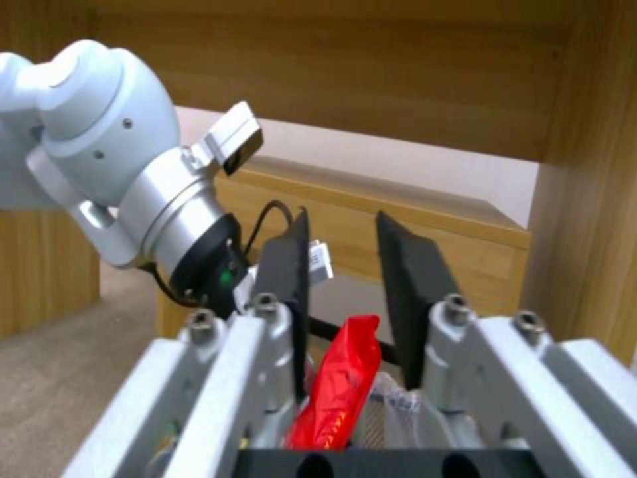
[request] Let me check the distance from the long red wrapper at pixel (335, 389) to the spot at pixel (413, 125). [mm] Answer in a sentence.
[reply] The direct distance between the long red wrapper at pixel (335, 389) and the spot at pixel (413, 125) works out to 580 millimeters.
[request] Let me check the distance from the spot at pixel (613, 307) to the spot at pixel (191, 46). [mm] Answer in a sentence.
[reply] The direct distance between the spot at pixel (613, 307) and the spot at pixel (191, 46) works out to 940 millimeters.
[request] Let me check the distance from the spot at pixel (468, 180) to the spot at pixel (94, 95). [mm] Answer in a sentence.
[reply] The direct distance between the spot at pixel (468, 180) and the spot at pixel (94, 95) works out to 983 millimeters.
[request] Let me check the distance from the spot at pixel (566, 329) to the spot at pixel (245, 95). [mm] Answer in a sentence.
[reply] The direct distance between the spot at pixel (566, 329) and the spot at pixel (245, 95) works out to 757 millimeters.
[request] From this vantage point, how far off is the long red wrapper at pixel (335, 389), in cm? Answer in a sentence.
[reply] The distance from the camera to the long red wrapper at pixel (335, 389) is 23 centimeters.
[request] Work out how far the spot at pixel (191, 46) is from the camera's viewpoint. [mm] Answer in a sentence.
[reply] Along the camera's viewing axis, the spot at pixel (191, 46) is 859 millimeters out.
